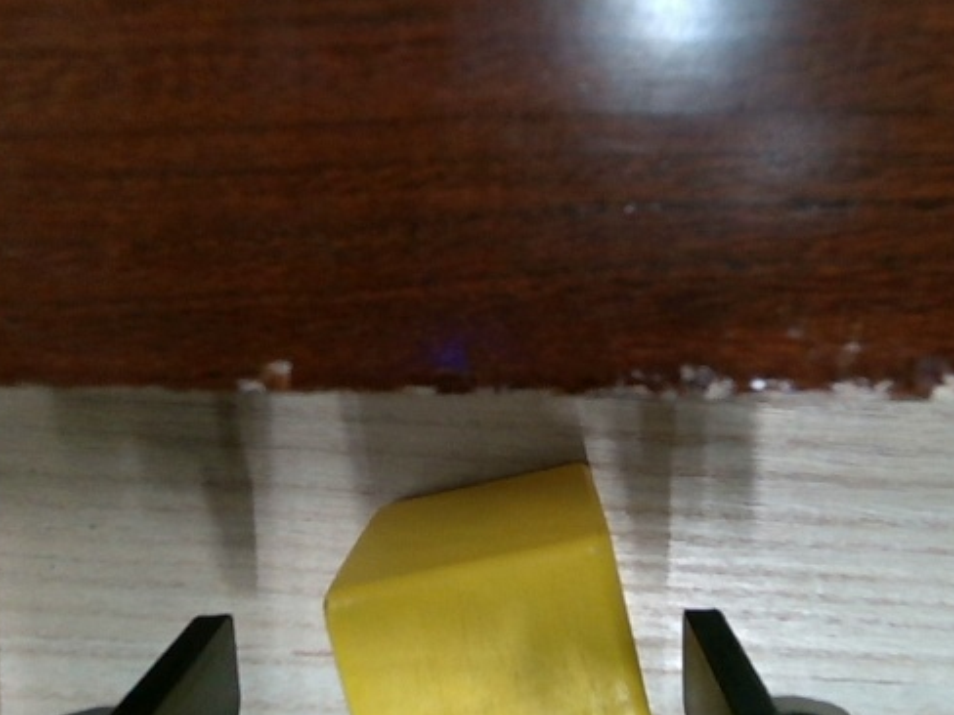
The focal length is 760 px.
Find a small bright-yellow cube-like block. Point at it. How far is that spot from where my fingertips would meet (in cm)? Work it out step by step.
Where the fingertips would meet: pixel (461, 626), depth ≈ 16.4 cm
Small bright-yellow cube-like block: pixel (487, 651), depth ≈ 12.2 cm
Forward = object depth − fingertip depth = 12.2 − 16.4 = -4.2 cm
Right of the fingertips ≈ 0.7 cm
Down from the fingertips ≈ -1.1 cm
Total distance = √(forward² + right² + down²) = √((-4.2)² + 0.7² + (-1.1)²) = 4.4 cm
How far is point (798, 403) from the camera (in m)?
0.168
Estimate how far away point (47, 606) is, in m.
0.174
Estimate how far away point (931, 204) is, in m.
0.077
